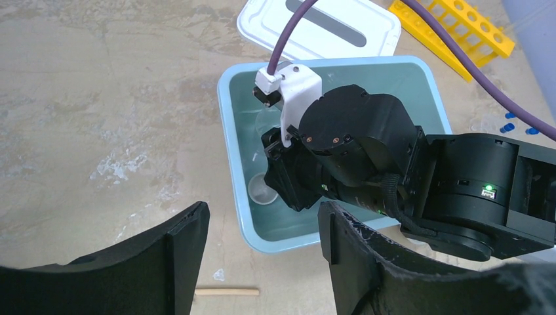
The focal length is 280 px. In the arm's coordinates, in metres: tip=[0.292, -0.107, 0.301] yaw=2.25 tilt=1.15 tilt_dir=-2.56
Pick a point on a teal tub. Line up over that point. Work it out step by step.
Teal tub: pixel (278, 230)
Where the gripper would land: (244, 227)
Gap right in the picture ~ 0.065 m
Gap up in the picture ~ 0.007 m
Picture right, in the arm's axes = (cos(yaw), sin(yaw)) = (cos(2.25), sin(2.25)) = (-0.628, 0.778)
Picture up, in the arm's axes = (-sin(yaw), cos(yaw)) = (-0.778, -0.628)
Move = gap right * picture right + gap up * picture up = 0.065 * (-0.628, 0.778) + 0.007 * (-0.778, -0.628) = (-0.046, 0.046) m
New position = tip + move = (0.292, -0.107) + (-0.046, 0.046) = (0.246, -0.061) m
Length of the move = sqrt((-0.046)**2 + 0.046**2) = 0.065 m
Lined up already (within 0.02 m)? 0.065 >= 0.02, so no
